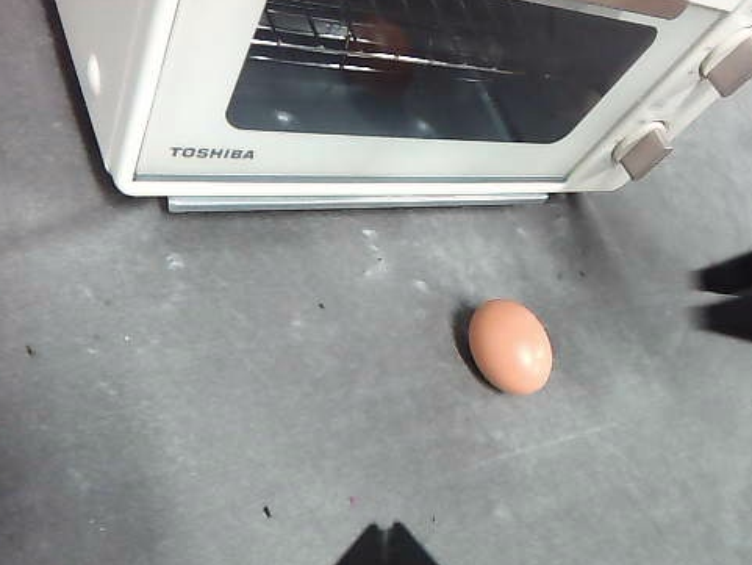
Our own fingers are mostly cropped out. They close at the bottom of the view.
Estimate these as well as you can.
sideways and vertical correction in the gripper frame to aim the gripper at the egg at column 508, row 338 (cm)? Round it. right 7; down 5
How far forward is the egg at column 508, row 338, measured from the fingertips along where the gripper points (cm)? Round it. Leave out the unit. 28
